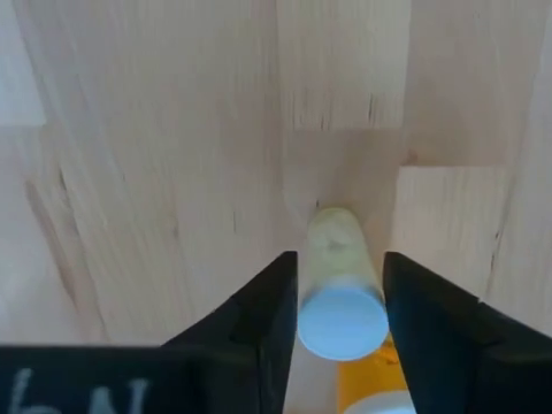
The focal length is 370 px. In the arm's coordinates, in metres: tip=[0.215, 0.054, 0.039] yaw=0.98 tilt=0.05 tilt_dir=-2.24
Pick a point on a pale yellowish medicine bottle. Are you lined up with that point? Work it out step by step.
Pale yellowish medicine bottle: at (336, 246)
Spot straight below the gripper: (342, 265)
Offset right in the image ≈ -0.001 m
Offset up in the image ≈ -0.001 m
Image right, in the arm's axes = (cos(yaw), sin(yaw)) = (cos(0.98), sin(0.98)) = (0.557, 0.830)
Image up, in the arm's axes = (-sin(yaw), cos(yaw)) = (-0.830, 0.557)
Move = offset right * image right + offset up * image up = -0.001 * (0.557, 0.830) + (-0.001) * (-0.830, 0.557) = (0.000, -0.001) m
Goal = tip + move = (0.215, 0.054) + (0.000, -0.001) = (0.215, 0.053) m
Distance to move = sqrt(0.000^2 + (-0.001)^2) = 0.001 m
Lined up (within 0.02 m)? 0.001 < 0.02, so yes
